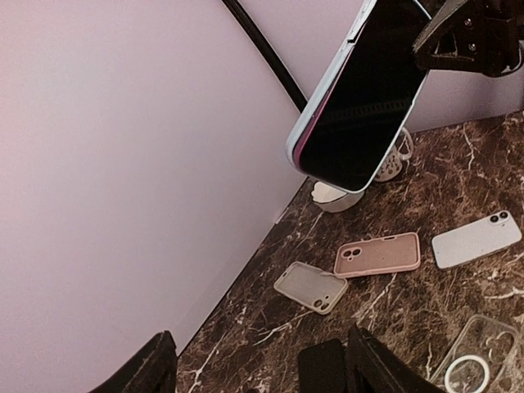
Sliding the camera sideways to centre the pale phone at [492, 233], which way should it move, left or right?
Right.
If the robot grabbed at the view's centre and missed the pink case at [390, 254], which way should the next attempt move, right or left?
Right.
